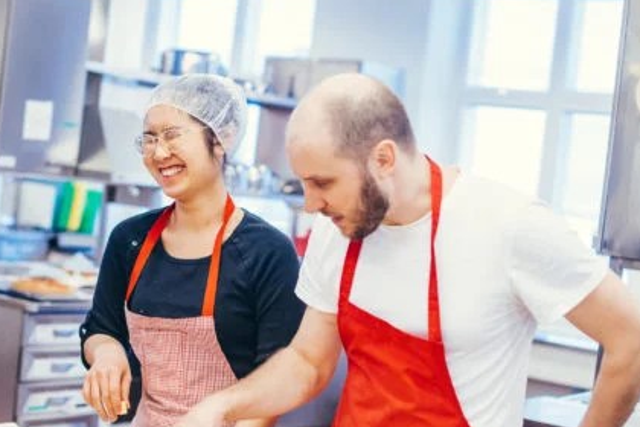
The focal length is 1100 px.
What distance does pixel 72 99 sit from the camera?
17.6ft

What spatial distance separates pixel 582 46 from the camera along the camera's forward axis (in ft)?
26.9

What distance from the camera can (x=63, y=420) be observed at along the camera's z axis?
4.97m

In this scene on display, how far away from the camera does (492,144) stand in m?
8.57

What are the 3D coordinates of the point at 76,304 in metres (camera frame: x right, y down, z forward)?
(-1.09, 0.41, 4.91)

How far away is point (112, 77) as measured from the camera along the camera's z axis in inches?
232

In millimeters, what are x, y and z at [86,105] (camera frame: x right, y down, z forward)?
(-1238, -569, 5801)

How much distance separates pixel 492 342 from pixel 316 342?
387mm

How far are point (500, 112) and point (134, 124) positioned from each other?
365cm

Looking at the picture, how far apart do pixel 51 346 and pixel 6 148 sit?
0.94 meters

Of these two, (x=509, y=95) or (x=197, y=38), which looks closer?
(x=509, y=95)

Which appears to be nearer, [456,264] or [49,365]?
[456,264]

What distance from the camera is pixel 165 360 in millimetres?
2493

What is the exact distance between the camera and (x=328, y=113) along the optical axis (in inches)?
80.6

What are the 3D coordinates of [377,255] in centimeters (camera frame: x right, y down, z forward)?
(11, 8, 220)

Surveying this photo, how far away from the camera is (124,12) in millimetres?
6305

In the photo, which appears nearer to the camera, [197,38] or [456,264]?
[456,264]

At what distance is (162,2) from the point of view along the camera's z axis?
401 inches

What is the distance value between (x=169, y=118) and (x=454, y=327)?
87 centimetres

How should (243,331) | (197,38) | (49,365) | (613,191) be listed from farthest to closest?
(197,38) > (49,365) > (613,191) > (243,331)

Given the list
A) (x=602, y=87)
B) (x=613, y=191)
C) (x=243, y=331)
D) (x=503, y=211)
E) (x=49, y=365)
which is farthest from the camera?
(x=602, y=87)

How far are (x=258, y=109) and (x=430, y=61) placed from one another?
1.52 m

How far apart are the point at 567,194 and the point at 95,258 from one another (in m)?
3.86
